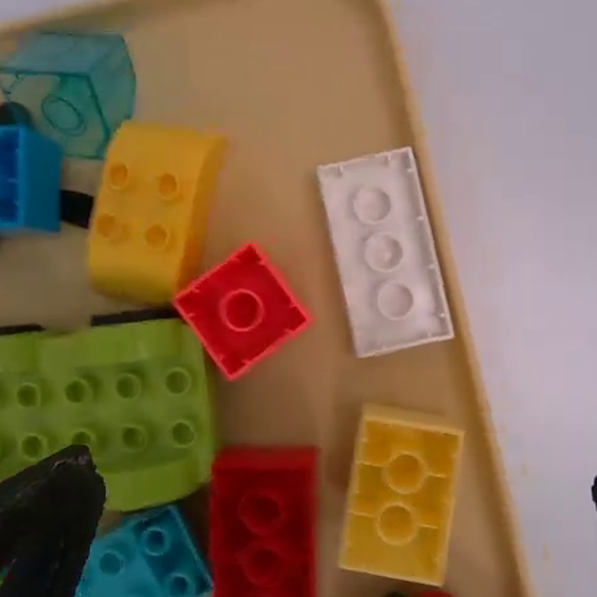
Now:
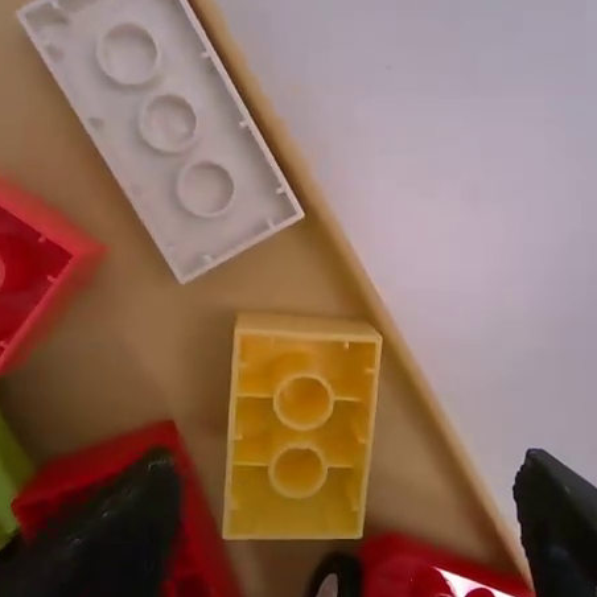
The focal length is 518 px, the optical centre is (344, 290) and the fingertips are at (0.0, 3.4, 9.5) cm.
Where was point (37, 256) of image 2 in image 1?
[282, 315]
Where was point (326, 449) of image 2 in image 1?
[418, 511]
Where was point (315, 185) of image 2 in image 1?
[466, 318]
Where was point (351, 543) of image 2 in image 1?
[419, 588]
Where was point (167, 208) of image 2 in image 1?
[365, 305]
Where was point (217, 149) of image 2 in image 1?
[409, 278]
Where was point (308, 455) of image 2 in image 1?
[404, 513]
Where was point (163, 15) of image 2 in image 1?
[400, 188]
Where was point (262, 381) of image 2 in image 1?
[377, 453]
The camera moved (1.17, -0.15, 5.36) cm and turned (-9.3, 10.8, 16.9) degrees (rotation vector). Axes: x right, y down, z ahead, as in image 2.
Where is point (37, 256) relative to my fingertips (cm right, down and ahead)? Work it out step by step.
Same point in image 1: (282, 315)
Lens distortion: small
With the camera's turn undone = (282, 315) rotated by (9.3, -10.8, -16.9) degrees = (178, 264)
Shift in x = 178 - 37 = 141 px
Pixels from centre = 178 - 344 = -166 px
Depth = (focal length × move right - pixels from centre × move ahead) / shift = (518 × 1.17 - (-166) × 5.36) / 141 = (606.06 - (-889.76)) / 141 = 1495.82 / 141 = 10.6 cm
Right of the camera = (x - centre x) × depth / focal length = (37 - 344) × 10.6 / 518 = -6.3 cm
Down from the camera = (y - centre y) × depth / focal length = (256 - 290) × 10.6 / 518 = -0.7 cm
From the fingertips = (right, down, depth) - fingertips = (-6.3, -0.7, 10.6) - (0.0, 3.4, 9.5) = (-6.3, -4.1, 1.1) cm
Between the fingers? no
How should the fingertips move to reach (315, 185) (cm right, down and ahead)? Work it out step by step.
Same point in image 1: (466, 318)
Lens distortion: small
With the camera's turn undone = (466, 318) rotated by (9.3, -10.8, -16.9) degrees = (359, 213)
Shift in x = 359 - 315 = 44 px
Pixels from centre = 359 - 344 = 15 px
Depth = (focal length × move right - pixels from centre × move ahead) / shift = (518 × 1.17 - 15 × 5.36) / 44 = (606.06 - 80.4) / 44 = 525.66 / 44 = 11.9 cm
Right of the camera = (x - centre x) × depth / focal length = (315 - 344) × 11.9 / 518 = -0.7 cm
Down from the camera = (y - centre y) × depth / focal length = (185 - 290) × 11.9 / 518 = -2.4 cm
From the fingertips = (right, down, depth) - fingertips = (-0.7, -2.4, 11.9) - (0.0, 3.4, 9.5) = (-0.7, -5.8, 2.4) cm
Between the fingers? no
